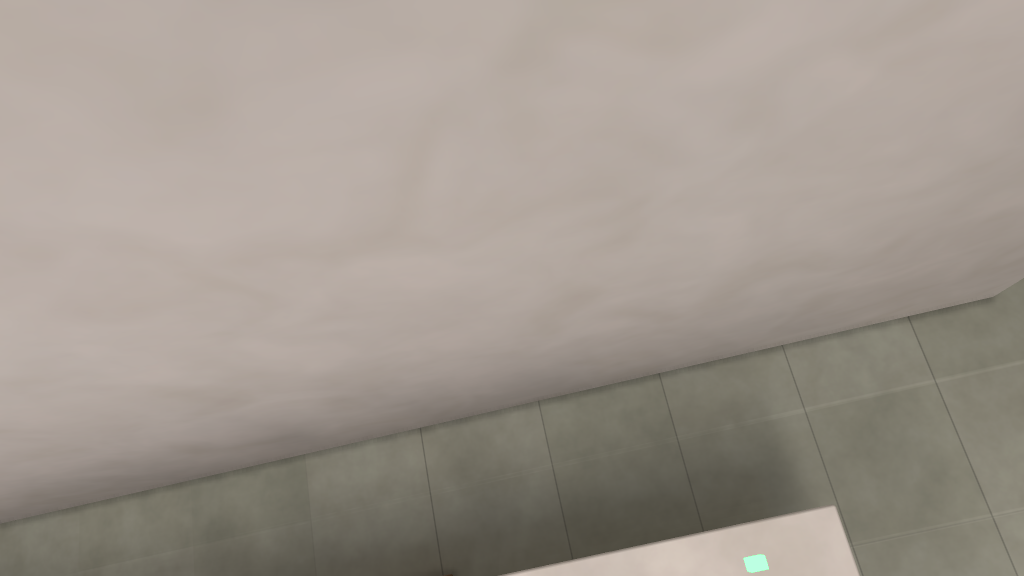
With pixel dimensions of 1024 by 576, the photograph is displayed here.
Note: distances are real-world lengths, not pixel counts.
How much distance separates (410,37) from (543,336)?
61.57 inches

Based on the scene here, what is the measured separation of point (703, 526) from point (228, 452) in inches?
84.37

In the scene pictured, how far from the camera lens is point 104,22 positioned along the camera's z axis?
81.1 cm

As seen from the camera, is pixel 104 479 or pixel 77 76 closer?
pixel 77 76

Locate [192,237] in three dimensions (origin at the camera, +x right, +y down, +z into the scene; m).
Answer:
(-0.595, -0.094, 1.306)

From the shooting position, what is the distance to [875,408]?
126.33 inches

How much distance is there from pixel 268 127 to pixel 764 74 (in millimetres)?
811

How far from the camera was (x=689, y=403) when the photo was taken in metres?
3.328

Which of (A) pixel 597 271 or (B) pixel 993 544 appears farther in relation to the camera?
(B) pixel 993 544

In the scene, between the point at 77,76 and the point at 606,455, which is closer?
the point at 77,76

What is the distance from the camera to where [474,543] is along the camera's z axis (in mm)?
3254

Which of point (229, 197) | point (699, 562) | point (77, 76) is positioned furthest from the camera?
point (699, 562)

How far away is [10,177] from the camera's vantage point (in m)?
1.038

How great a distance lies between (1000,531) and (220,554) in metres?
3.521

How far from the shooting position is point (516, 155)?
126.6 cm

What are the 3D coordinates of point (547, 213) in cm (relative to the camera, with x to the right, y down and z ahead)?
(7.7, -16.1, 151.3)

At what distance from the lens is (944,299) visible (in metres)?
3.138

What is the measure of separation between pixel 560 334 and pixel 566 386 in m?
0.889

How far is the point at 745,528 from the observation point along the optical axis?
2350 millimetres

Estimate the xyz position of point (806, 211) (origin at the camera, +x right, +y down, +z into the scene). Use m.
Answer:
(0.758, -0.197, 1.806)

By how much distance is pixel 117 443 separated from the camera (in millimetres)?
2582

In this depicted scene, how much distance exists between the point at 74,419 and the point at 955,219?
278.2 cm

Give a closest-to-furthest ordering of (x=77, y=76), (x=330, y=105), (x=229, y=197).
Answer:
(x=77, y=76) < (x=330, y=105) < (x=229, y=197)
